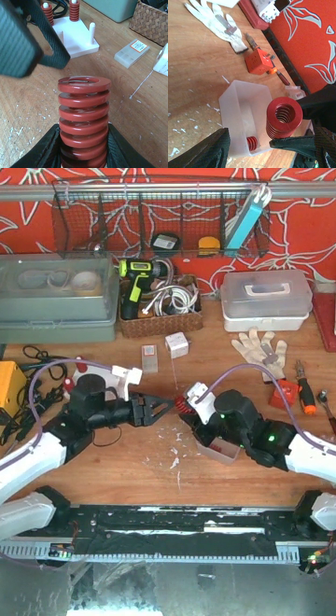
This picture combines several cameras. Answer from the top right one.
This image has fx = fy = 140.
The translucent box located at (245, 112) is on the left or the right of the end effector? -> left
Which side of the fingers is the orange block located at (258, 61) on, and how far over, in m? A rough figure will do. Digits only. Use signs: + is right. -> -0.04
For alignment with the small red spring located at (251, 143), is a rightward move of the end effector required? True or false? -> false
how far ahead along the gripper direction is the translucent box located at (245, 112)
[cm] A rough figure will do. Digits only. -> 22
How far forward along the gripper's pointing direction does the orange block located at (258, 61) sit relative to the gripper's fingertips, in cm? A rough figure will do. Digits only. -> 34
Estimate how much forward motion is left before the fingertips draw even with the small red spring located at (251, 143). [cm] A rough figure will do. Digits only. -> 13
